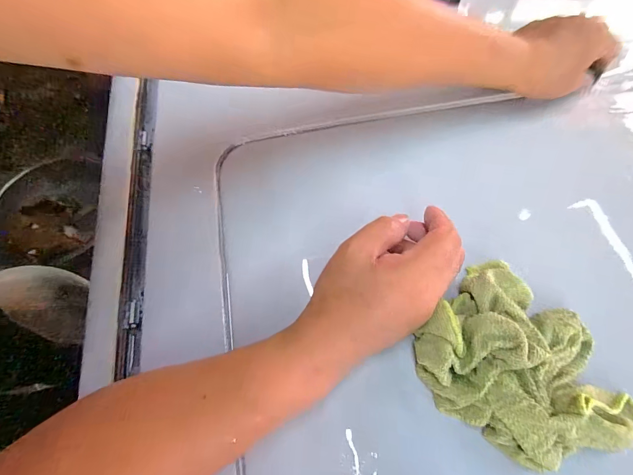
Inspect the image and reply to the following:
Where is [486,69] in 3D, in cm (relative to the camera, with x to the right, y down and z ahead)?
(15.4, -15.1, 28.6)

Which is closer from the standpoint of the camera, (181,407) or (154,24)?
(154,24)

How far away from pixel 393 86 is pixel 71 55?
8.89 inches

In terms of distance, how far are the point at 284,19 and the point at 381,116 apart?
18.4cm

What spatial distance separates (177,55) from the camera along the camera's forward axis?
0.647 feet

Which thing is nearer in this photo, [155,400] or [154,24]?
[154,24]

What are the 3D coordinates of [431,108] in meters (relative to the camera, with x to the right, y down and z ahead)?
(0.134, -0.149, 0.369)

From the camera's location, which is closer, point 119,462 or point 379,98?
point 119,462

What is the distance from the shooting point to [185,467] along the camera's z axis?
0.689 ft

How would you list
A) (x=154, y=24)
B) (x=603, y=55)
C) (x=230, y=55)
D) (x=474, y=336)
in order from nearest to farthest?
(x=154, y=24)
(x=230, y=55)
(x=474, y=336)
(x=603, y=55)

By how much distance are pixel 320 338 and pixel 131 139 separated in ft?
0.906

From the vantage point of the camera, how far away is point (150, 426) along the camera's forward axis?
20.7 cm

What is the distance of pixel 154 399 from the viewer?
0.220 metres

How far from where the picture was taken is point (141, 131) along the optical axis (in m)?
0.338

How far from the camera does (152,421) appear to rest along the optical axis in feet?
0.688

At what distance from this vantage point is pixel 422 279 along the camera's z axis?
0.705 ft

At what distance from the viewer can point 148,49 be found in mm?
188

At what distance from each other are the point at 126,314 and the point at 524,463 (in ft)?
1.123

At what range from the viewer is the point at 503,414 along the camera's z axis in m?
0.216

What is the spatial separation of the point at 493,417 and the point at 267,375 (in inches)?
6.42

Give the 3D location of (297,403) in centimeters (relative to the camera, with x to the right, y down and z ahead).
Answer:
(-1.2, 11.3, 22.4)

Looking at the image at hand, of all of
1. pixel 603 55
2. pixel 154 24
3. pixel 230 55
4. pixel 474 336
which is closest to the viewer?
pixel 154 24

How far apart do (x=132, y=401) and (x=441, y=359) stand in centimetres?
21.0
